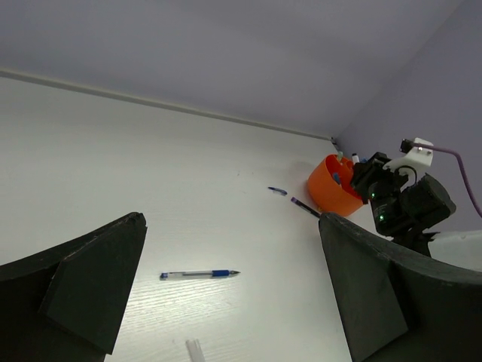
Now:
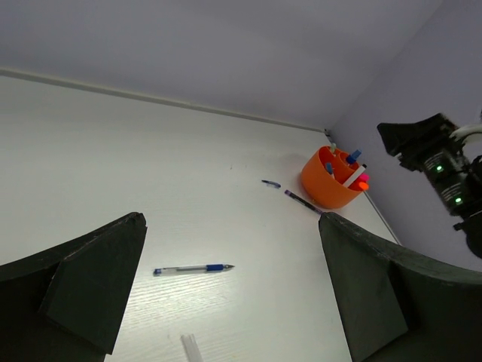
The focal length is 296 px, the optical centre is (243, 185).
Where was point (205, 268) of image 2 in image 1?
[211, 274]
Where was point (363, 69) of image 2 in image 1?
[370, 79]
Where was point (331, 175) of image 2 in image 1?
[338, 184]
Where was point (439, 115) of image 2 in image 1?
moved
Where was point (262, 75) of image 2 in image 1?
[270, 84]
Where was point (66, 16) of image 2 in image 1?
[81, 25]
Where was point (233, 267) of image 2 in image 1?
[238, 273]
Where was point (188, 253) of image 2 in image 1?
[194, 258]
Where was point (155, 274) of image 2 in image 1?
[161, 278]
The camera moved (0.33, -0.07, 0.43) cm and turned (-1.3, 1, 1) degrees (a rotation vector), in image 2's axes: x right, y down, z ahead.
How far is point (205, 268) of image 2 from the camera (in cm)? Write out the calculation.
Same point in image 1: (211, 274)
Lens distortion: small
With the camera's turn undone = (211, 274) rotated by (1.3, -1, -1) degrees = (207, 267)
Disparity in x = 207 - 205 = 2 px, too small to triangulate
Depth: about 48.0 cm
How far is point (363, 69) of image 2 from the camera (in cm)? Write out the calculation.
Same point in image 1: (370, 79)
Lens distortion: small
With the camera's turn undone = (370, 79) rotated by (1.3, -1, -1) degrees = (363, 70)
Disparity in y = 70 - 69 = 1 px, too small to triangulate
Depth: about 89.3 cm
